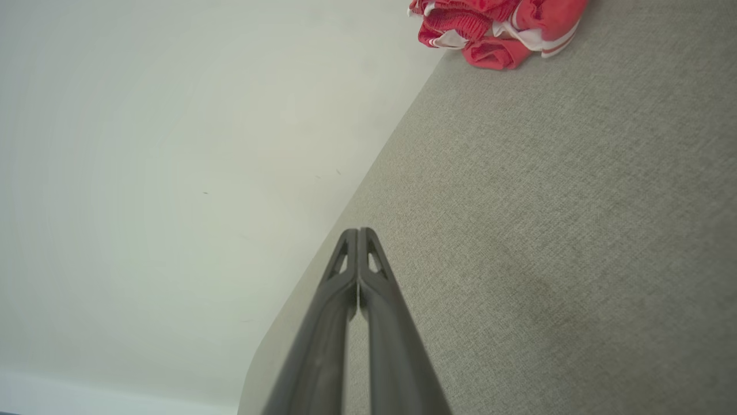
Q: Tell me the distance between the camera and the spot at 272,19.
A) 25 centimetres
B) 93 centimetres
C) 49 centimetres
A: C
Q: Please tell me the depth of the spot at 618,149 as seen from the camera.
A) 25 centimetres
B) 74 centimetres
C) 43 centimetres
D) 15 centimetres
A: D
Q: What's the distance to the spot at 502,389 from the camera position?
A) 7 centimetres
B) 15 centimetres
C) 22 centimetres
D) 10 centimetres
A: B
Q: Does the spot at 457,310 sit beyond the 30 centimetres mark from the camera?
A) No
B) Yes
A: A
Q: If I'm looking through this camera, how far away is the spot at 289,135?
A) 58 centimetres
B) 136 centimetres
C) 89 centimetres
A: A
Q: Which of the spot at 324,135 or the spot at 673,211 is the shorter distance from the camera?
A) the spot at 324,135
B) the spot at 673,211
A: B
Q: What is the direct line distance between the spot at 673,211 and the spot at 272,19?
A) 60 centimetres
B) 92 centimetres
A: A
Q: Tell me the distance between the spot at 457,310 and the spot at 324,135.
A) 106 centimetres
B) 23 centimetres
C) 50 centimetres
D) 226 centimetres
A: C
